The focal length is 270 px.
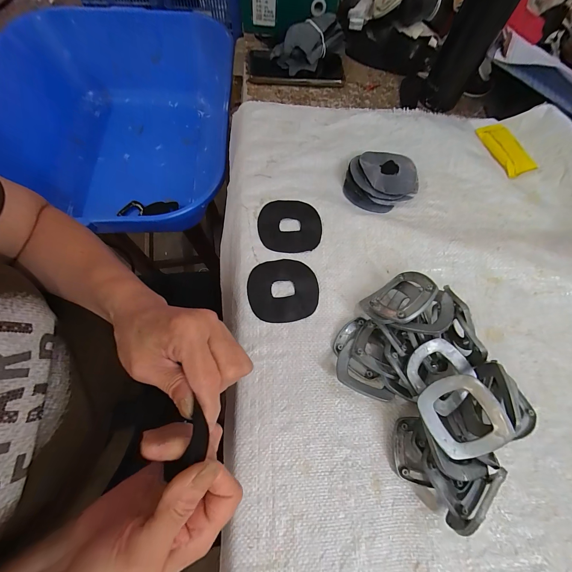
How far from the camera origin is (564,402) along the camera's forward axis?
0.29m

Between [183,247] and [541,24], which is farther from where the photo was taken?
[183,247]

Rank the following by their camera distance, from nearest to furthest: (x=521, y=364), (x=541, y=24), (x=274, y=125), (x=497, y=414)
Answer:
(x=497, y=414)
(x=521, y=364)
(x=274, y=125)
(x=541, y=24)

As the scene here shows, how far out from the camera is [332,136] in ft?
1.39

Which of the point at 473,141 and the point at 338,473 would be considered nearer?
the point at 338,473

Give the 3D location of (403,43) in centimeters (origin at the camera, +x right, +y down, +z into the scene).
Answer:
(23.0, -47.3, 52.8)

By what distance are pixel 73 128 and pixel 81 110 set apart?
67 mm

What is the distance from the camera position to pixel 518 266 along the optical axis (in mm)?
340

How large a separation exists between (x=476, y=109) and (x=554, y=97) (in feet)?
0.34

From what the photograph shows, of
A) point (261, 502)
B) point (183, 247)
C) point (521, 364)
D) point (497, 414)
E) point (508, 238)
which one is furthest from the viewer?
point (183, 247)

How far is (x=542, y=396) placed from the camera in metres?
0.30

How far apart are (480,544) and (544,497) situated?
0.08 m

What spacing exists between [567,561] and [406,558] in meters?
0.15

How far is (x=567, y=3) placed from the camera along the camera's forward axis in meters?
0.49

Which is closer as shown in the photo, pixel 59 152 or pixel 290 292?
pixel 290 292

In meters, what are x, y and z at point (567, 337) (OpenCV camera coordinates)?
(0.335, 0.062, 0.323)

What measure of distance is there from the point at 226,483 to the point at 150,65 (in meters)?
0.97

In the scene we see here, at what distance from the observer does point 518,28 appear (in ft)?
1.52

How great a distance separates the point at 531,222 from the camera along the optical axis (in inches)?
15.32

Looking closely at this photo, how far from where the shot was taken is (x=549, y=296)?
0.33m

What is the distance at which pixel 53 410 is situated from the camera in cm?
23.1

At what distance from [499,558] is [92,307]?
422 mm

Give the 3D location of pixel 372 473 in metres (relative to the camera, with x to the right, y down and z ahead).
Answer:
(0.082, 0.177, 0.256)
